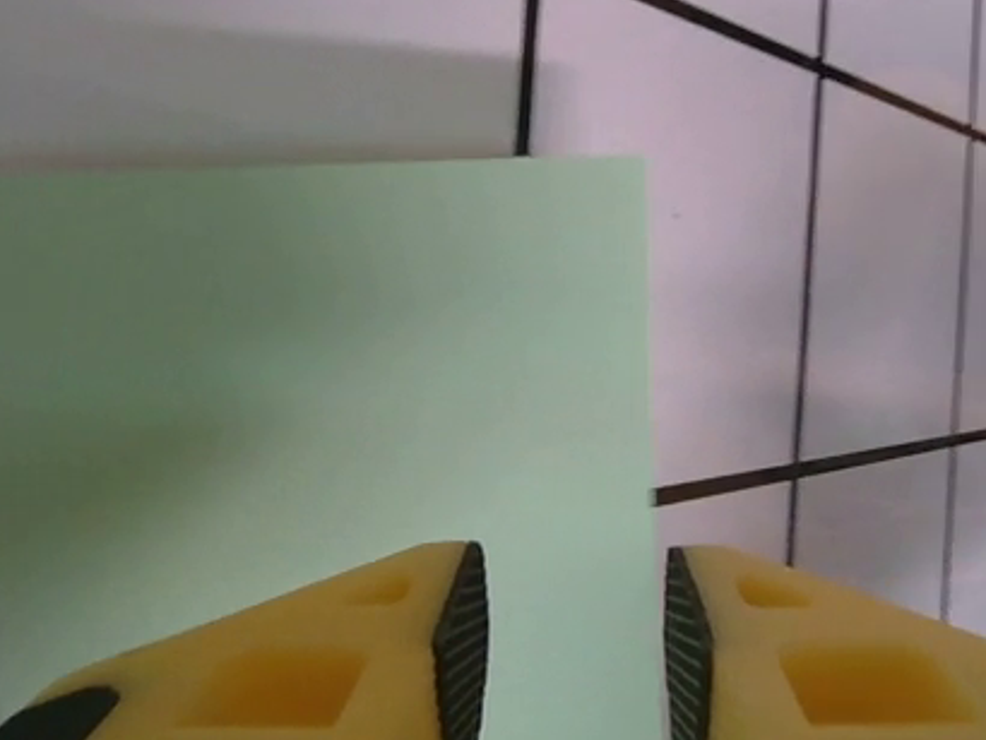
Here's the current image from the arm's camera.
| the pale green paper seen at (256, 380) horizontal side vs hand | left |
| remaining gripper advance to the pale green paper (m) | 0.038 |
